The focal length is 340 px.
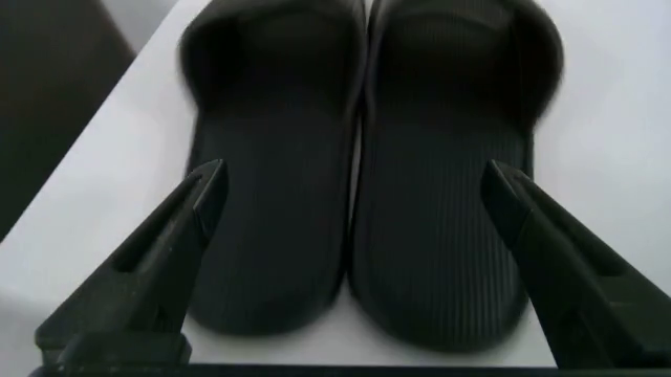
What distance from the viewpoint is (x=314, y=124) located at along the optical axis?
11.96 inches

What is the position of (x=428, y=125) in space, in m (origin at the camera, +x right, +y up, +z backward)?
(0.082, 0.055, -0.297)

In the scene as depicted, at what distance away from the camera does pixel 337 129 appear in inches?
11.82

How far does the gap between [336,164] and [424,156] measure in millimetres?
74

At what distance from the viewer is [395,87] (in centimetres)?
31.4

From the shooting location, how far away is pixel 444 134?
0.290 meters

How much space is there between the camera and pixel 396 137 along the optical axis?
0.298m

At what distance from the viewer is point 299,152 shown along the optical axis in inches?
11.51

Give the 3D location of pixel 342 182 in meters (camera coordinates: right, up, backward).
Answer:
(0.007, 0.004, -0.283)

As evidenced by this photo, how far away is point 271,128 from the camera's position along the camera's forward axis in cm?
30.1

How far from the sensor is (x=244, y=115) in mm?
304

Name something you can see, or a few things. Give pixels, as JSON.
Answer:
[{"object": "black slippers", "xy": [262, 230]}]

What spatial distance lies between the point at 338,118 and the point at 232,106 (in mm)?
95

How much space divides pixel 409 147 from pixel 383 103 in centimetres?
5.1

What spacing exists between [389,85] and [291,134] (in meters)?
0.101
